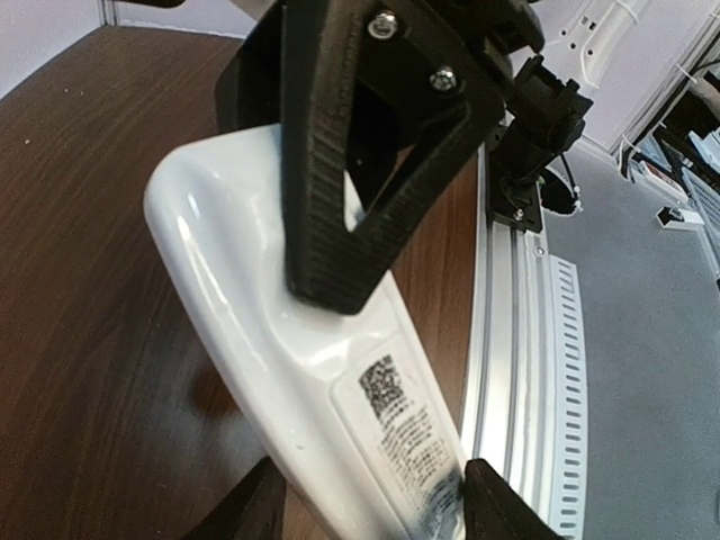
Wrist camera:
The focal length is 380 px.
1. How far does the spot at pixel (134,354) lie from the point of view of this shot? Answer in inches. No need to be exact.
9 in.
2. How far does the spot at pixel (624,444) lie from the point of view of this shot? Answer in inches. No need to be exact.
11 in.
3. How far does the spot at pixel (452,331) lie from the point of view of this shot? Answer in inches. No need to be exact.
12 in.
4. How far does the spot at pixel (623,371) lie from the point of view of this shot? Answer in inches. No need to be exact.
13 in.
